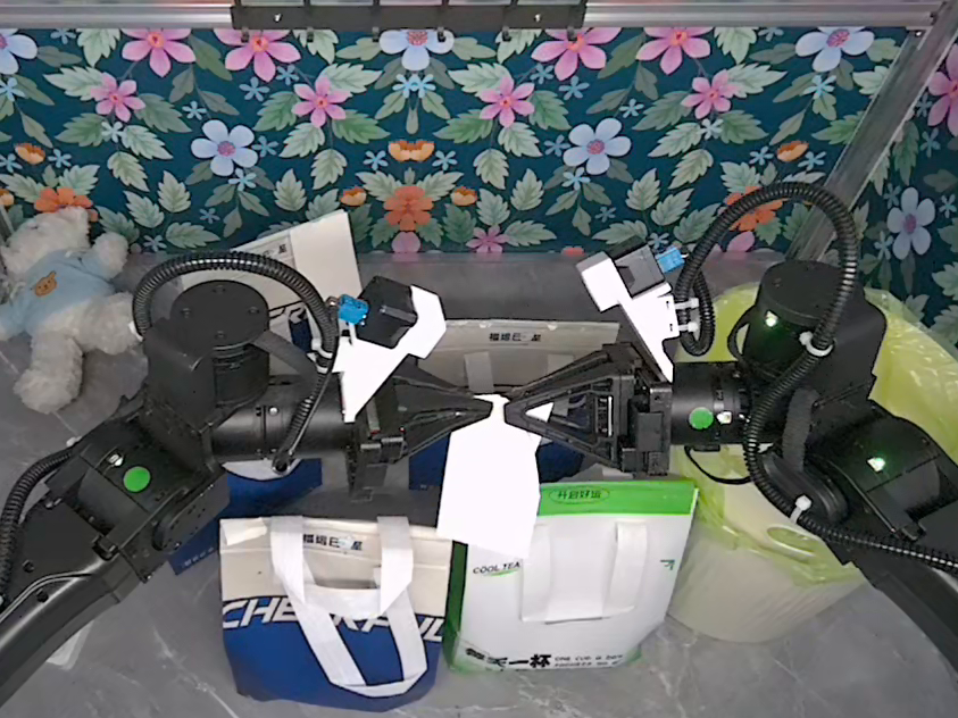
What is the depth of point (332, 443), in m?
0.53
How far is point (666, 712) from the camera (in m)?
0.83
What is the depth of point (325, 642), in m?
0.70
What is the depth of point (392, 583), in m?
0.65
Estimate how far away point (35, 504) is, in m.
0.47
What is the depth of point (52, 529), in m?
0.46
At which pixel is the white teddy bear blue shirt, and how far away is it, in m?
(59, 293), 1.064 m
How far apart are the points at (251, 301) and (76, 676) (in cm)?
57.8
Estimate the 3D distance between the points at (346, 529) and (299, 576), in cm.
6.9
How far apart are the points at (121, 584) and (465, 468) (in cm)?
25.9
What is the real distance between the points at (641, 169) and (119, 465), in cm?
90.1
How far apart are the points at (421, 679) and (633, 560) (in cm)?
21.1
